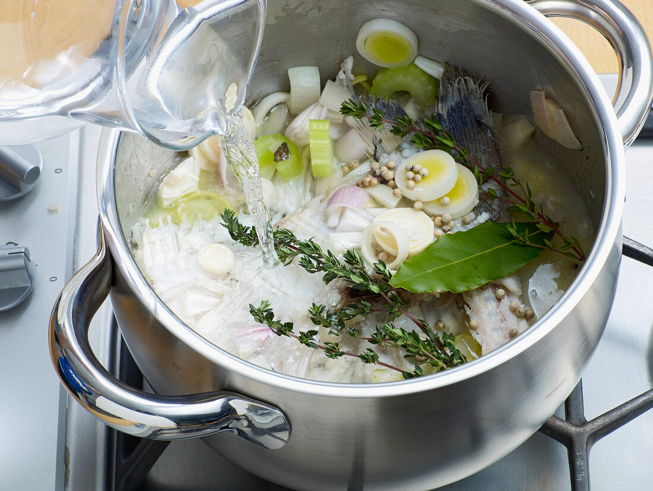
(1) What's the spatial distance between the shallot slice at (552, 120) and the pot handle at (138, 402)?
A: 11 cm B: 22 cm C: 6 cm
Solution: B: 22 cm
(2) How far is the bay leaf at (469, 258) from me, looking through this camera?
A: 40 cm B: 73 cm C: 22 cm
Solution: A: 40 cm
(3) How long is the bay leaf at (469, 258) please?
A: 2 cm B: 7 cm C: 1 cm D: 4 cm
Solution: B: 7 cm
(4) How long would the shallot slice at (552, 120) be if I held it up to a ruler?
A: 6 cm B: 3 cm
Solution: B: 3 cm
